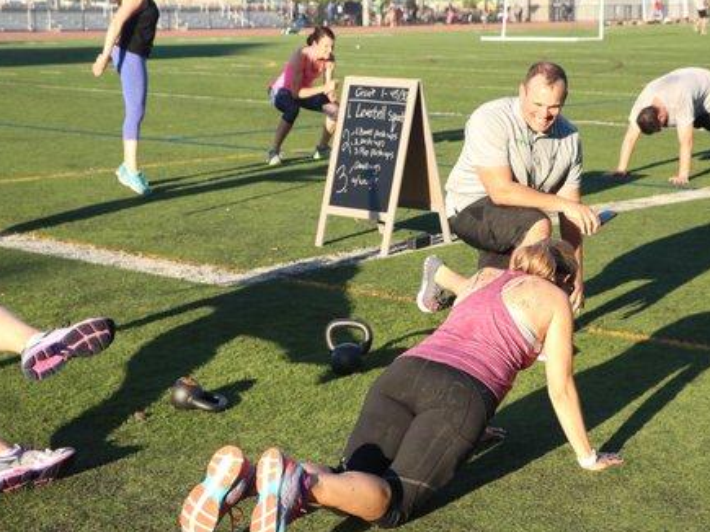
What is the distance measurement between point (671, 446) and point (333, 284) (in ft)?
10.6

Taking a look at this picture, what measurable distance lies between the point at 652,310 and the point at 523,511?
314 cm

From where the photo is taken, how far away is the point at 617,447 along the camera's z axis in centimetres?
523

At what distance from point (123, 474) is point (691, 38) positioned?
47.0 metres

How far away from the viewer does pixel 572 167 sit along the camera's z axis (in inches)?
278

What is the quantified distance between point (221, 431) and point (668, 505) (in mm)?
1819

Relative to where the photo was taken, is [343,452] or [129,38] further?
[129,38]

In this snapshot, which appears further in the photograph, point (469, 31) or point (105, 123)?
point (469, 31)

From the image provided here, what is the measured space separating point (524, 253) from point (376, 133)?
4.72 metres

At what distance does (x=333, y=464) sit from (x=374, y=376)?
3.72 feet

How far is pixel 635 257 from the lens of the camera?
896 centimetres

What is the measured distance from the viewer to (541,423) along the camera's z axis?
18.2ft

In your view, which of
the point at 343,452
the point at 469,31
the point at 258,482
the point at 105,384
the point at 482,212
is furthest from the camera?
the point at 469,31

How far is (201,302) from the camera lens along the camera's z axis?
24.7ft

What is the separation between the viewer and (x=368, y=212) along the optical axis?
9.46 m

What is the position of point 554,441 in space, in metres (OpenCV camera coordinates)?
(0.80, 0.70, 5.32)

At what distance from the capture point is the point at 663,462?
5058mm

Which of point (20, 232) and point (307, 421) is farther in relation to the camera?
point (20, 232)

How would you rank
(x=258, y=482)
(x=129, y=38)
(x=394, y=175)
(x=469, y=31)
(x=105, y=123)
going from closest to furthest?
(x=258, y=482) → (x=394, y=175) → (x=129, y=38) → (x=105, y=123) → (x=469, y=31)

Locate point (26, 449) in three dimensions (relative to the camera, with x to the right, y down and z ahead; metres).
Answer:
(-1.19, 0.66, 4.86)

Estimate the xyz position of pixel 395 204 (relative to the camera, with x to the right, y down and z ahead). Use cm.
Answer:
(28, -42, 923)

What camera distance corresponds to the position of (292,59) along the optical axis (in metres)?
13.6

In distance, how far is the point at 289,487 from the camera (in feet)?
13.3
